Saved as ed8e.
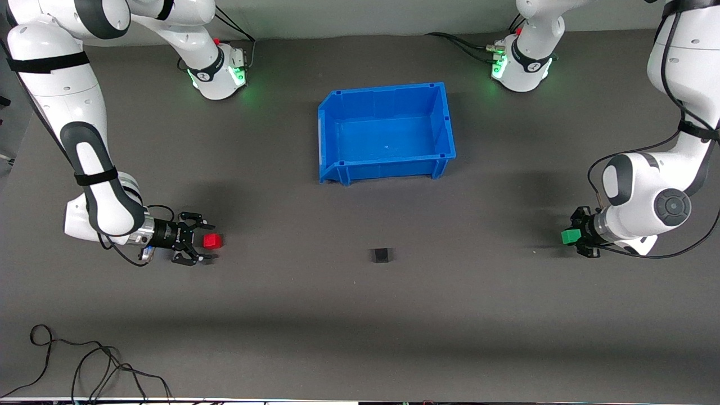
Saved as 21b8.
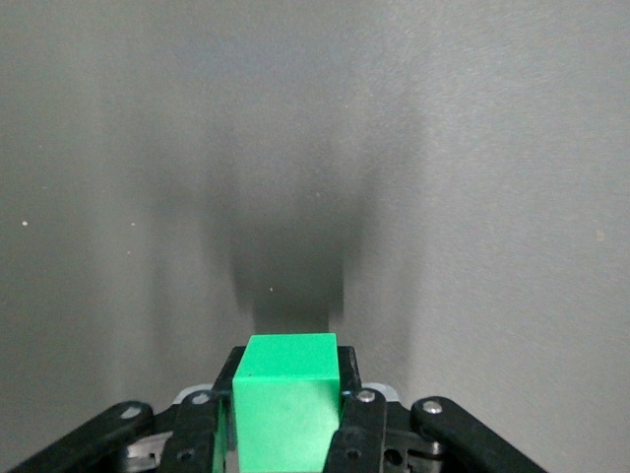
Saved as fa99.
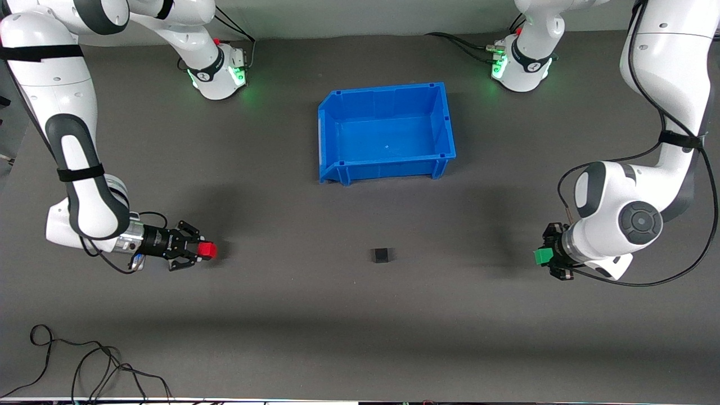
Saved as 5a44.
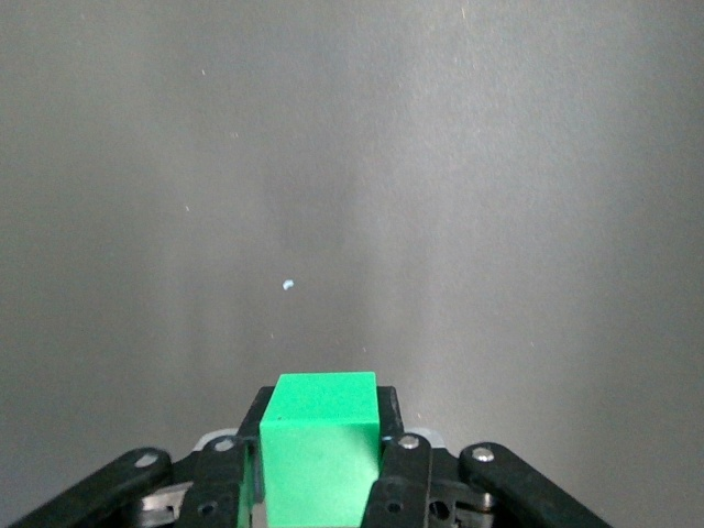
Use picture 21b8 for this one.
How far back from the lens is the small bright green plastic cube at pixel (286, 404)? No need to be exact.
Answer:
~123 mm
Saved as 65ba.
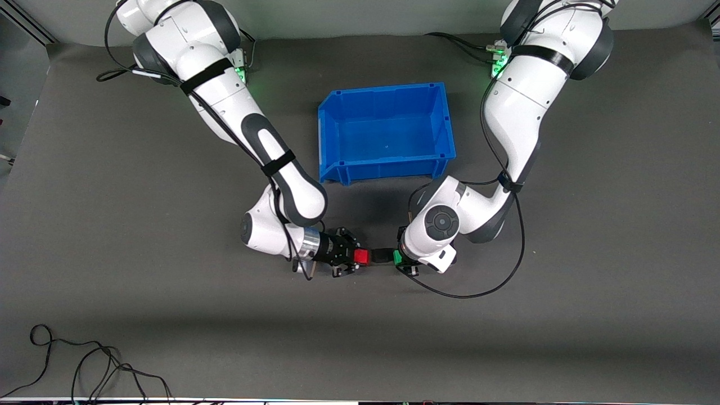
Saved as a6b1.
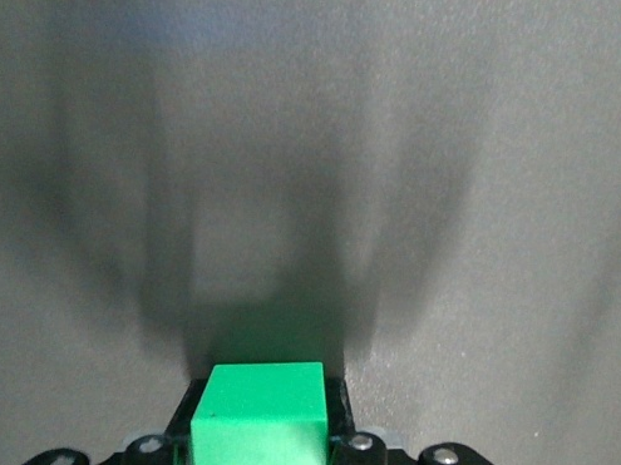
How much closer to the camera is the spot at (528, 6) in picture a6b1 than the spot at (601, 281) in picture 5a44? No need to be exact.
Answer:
121 mm
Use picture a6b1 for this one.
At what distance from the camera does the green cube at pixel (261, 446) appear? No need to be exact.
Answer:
~121 mm
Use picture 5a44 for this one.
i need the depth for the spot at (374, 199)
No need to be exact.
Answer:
~243 mm
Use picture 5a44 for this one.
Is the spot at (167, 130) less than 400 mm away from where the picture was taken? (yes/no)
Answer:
Yes
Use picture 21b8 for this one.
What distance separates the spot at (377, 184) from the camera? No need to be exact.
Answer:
~165 mm
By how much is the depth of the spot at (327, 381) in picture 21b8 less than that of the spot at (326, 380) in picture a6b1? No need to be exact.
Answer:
34 mm
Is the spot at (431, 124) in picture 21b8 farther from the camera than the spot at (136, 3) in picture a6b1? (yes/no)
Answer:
Yes
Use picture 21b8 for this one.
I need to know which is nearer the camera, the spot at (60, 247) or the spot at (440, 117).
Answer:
The spot at (440, 117)
